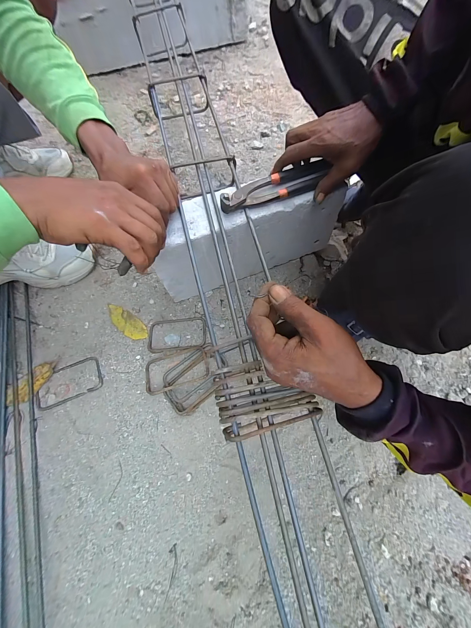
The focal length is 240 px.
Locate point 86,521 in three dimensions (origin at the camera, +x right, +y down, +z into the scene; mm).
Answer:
(-239, 333, 385)

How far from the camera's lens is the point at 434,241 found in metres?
0.132

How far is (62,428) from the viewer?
1.407 feet

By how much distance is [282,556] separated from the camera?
38.3cm

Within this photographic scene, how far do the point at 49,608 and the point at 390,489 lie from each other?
56.3cm

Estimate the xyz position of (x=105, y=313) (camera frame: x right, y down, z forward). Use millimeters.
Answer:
(-287, -2, 531)

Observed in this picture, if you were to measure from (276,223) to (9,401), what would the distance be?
0.587 m

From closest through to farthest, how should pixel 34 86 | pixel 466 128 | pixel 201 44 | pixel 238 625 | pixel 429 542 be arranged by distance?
1. pixel 466 128
2. pixel 34 86
3. pixel 238 625
4. pixel 429 542
5. pixel 201 44

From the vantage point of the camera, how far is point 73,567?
1.206ft

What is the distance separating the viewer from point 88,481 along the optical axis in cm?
40.4

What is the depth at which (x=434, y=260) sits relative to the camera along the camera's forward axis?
5.18 inches

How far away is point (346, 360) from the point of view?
19.6 centimetres

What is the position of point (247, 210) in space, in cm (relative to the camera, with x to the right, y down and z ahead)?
(1.8, -16.2, 37.4)

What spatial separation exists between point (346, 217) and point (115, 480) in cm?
79.8

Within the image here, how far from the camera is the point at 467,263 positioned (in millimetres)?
123

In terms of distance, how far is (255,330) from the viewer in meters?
0.221

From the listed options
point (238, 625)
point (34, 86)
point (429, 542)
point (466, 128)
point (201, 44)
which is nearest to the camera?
point (466, 128)

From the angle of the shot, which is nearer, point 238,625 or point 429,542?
point 238,625

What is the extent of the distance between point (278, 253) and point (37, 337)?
1.787 ft

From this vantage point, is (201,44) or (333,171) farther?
(201,44)

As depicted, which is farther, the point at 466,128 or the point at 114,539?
the point at 114,539

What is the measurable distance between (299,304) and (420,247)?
0.320 ft

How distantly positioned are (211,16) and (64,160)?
0.673m
